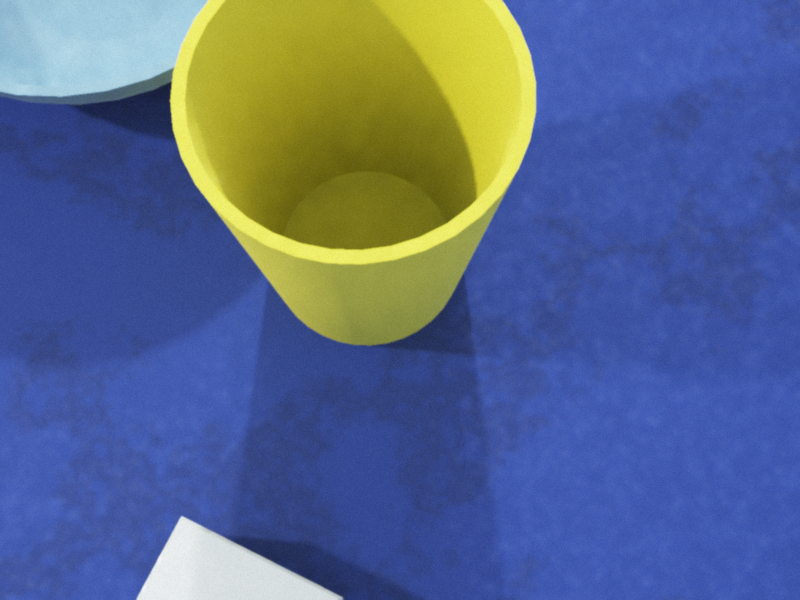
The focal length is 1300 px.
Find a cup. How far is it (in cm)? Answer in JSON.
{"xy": [355, 146], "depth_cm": 36.8}
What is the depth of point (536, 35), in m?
0.40
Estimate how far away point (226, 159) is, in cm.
31.3
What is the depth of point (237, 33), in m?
0.30
